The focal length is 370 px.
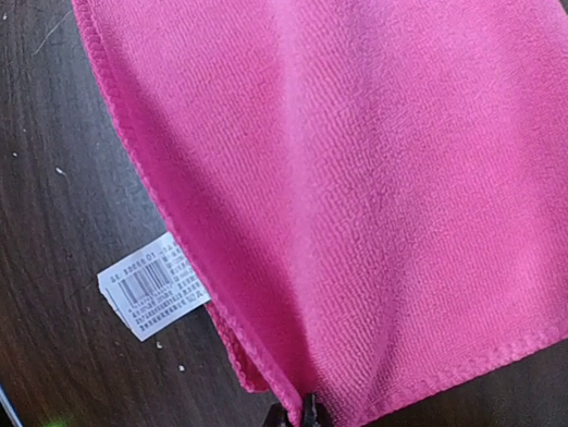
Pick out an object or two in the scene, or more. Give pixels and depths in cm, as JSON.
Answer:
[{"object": "white label", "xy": [151, 285], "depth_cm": 10.8}]

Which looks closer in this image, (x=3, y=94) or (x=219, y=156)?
(x=219, y=156)

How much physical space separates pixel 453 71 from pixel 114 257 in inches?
5.04

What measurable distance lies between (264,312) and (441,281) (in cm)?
5.3

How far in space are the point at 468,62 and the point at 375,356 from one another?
9.0 centimetres

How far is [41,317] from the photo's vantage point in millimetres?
139

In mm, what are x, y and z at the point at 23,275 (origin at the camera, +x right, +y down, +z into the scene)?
(-119, 27, 138)

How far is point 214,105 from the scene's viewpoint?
10.7 centimetres

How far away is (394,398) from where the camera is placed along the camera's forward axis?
0.103 m

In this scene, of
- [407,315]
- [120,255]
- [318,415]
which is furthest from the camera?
[120,255]

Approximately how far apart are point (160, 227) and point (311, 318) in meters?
0.058

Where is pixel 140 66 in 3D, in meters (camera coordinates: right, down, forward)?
(-0.048, -0.049, 0.110)

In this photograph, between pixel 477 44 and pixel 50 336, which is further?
pixel 50 336

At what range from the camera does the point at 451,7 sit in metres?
0.090

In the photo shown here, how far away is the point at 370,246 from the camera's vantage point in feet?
0.323

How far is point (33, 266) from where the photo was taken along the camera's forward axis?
0.136 meters

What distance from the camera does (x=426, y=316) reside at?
101mm

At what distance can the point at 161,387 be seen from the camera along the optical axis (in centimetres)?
12.9
